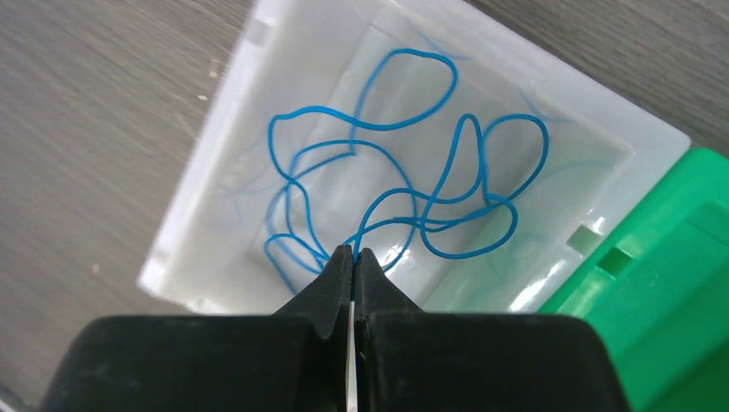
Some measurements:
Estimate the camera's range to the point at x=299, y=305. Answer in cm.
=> The depth is 8.7 cm.
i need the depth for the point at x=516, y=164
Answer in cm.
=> Roughly 16.8 cm from the viewpoint.
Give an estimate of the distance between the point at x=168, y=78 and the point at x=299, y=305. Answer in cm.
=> They're about 18.0 cm apart.
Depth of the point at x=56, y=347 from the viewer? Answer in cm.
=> It's about 28.6 cm away.
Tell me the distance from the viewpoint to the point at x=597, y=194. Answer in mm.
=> About 100 mm from the camera.
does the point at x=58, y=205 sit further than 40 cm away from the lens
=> no
